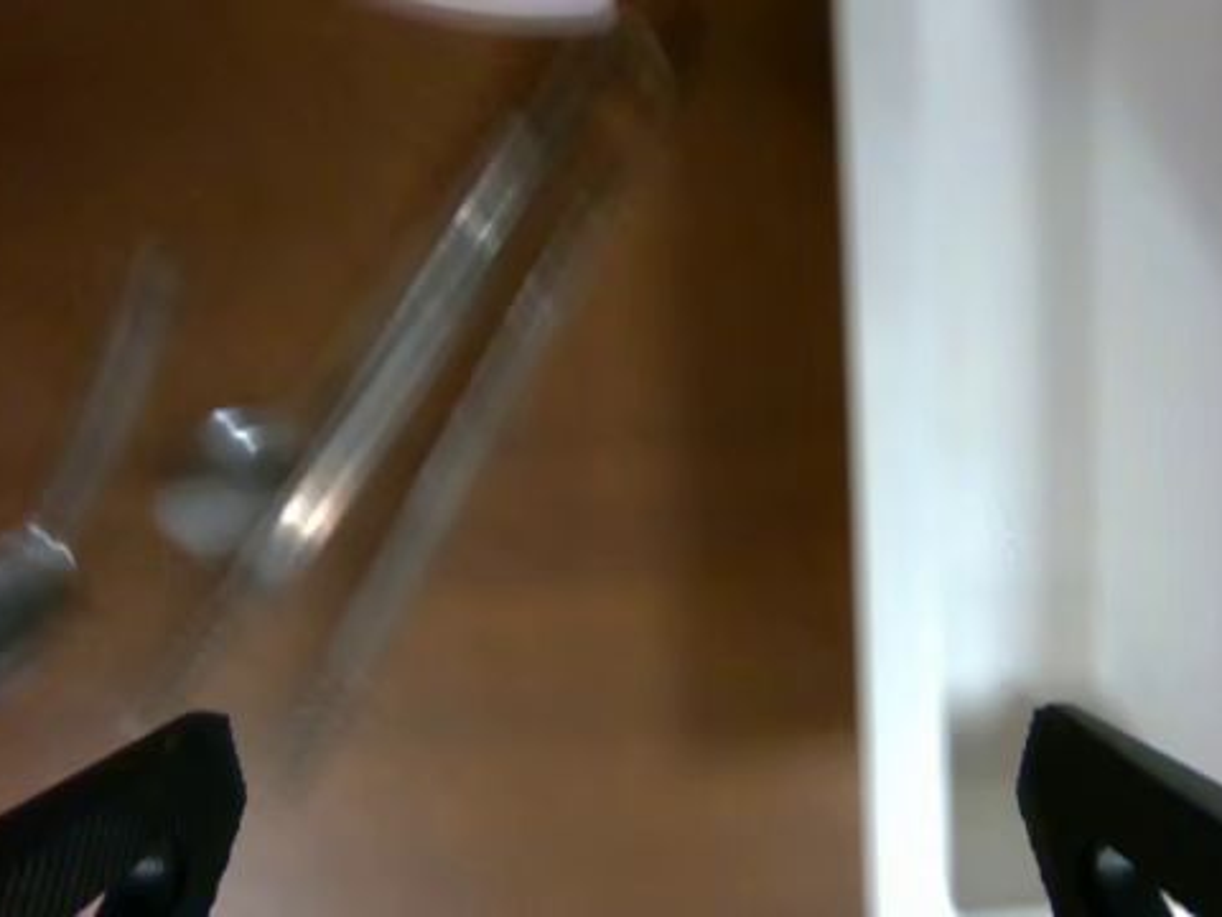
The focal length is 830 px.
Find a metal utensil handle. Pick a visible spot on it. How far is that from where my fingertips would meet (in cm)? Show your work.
Where the fingertips would meet: at (630, 753), depth ≈ 9.5 cm
Metal utensil handle: at (143, 317), depth ≈ 22.2 cm
Ahead = object depth − fingertip depth = 22.2 − 9.5 = 12.7 cm
Right of the fingertips ≈ -13.3 cm
Down from the fingertips ≈ -7.2 cm
Distance = √(ahead² + right² + down²) = √(12.7² + (-13.3)² + (-7.2)²) = 19.7 cm
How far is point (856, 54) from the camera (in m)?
0.213
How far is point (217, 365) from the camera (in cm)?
22.3
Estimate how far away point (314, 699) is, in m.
0.234
